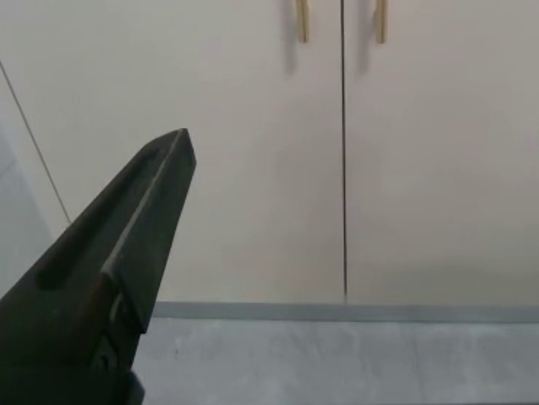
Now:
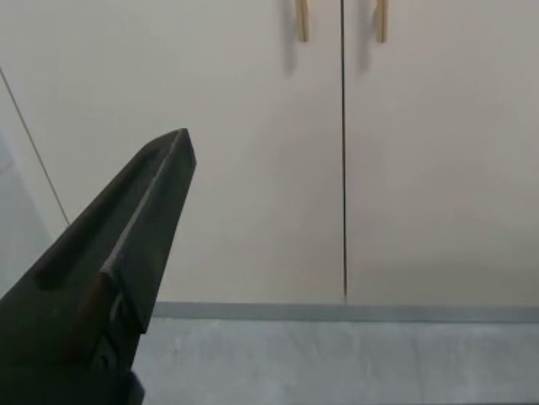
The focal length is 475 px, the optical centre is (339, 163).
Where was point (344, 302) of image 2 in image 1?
[344, 302]
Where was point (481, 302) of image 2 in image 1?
[481, 302]
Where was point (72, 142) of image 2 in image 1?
[73, 142]
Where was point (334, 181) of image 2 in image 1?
[334, 181]
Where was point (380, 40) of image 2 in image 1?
[380, 41]
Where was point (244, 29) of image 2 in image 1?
[244, 31]
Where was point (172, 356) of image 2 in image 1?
[173, 356]
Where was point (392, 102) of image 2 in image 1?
[392, 103]
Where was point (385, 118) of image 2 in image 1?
[385, 119]
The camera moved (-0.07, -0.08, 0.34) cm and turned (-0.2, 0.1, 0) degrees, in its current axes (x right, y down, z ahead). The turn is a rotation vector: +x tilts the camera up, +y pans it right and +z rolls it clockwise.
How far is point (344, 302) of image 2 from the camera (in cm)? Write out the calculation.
Match in image 1: (344, 302)
Lens distortion: small
Corrected for the turn = (344, 302) rotated by (0.2, -0.1, 0) degrees = (343, 300)
Shift in y = 300 - 302 = -2 px, too small to triangulate
Estimated depth ≈ 77.4 cm
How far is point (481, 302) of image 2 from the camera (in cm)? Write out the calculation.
Match in image 1: (481, 302)
Lens distortion: small
Corrected for the turn = (481, 302) rotated by (0.2, -0.1, 0) degrees = (480, 300)
Shift in y = 300 - 302 = -2 px, too small to triangulate
Estimated depth ≈ 76.5 cm
